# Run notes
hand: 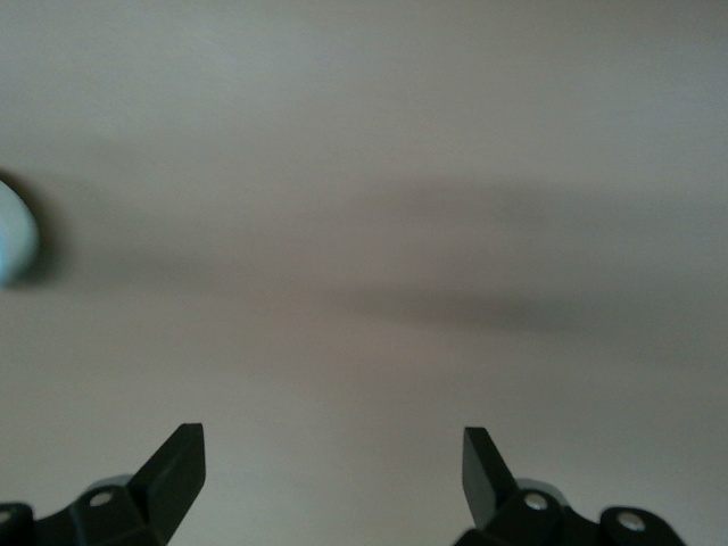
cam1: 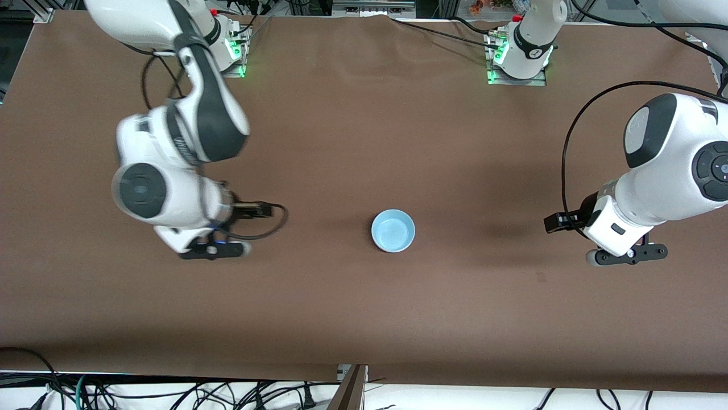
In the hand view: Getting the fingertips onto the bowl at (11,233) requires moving thirty centimetres left, seven centimetres up and twenty-three centimetres forward.
